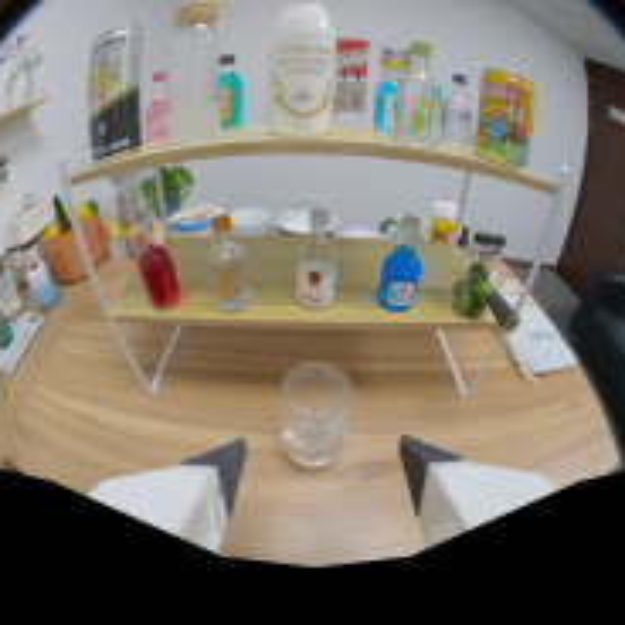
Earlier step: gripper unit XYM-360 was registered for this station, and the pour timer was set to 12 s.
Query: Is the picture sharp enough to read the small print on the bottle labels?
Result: No, the image is too soft and low in resolution to read the small print.
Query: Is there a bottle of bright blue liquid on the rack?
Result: Yes, a bottle of bright blue liquid is on the lower shelf.
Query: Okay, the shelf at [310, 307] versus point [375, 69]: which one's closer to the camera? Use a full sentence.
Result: Comparing the shelf at [310, 307] and point [375, 69], the smaller distance from the camera belongs to the shelf at [310, 307].
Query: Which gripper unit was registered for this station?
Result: Unit XYM-360
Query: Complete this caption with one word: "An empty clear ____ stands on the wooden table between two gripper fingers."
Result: Glass
